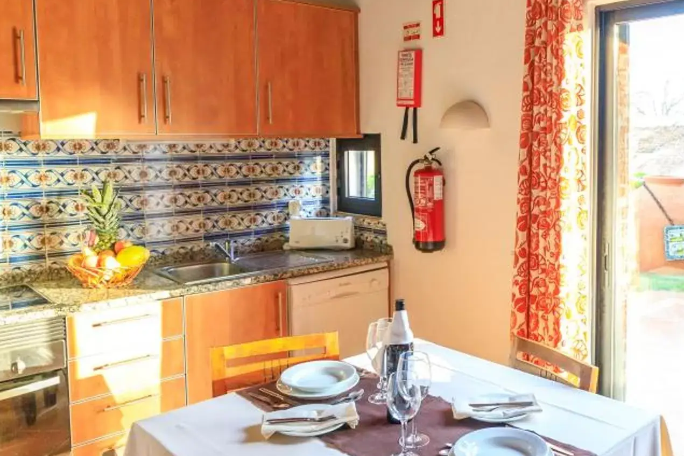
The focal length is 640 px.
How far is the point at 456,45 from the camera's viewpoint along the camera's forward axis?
315 cm

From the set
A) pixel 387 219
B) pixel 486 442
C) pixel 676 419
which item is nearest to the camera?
pixel 486 442

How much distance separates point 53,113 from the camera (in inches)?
120

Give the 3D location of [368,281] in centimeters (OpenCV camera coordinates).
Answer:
(20, 29, 372)

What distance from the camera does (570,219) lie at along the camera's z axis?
2.57 metres

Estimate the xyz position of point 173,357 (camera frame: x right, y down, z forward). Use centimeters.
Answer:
(-72, 57, 319)

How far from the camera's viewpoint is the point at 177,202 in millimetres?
3743

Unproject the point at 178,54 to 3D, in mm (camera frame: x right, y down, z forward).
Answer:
(-767, -878, 3305)

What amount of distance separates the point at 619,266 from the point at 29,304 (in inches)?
98.3

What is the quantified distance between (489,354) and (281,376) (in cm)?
139

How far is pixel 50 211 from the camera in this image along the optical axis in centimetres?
340

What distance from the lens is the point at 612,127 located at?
8.44 feet

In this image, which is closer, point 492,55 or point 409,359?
point 409,359

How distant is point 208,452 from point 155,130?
6.35 ft

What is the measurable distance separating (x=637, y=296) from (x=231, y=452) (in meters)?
1.84

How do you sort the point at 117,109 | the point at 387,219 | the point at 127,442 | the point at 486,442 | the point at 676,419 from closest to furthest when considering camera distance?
the point at 486,442 → the point at 127,442 → the point at 676,419 → the point at 117,109 → the point at 387,219

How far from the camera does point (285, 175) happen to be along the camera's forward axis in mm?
4088

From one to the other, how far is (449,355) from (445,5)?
183 cm

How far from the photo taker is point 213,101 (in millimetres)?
3426

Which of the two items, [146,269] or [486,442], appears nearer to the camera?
[486,442]

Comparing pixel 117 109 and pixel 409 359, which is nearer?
pixel 409 359

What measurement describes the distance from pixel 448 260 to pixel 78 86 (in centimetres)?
195

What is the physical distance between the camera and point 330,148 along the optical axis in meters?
4.20
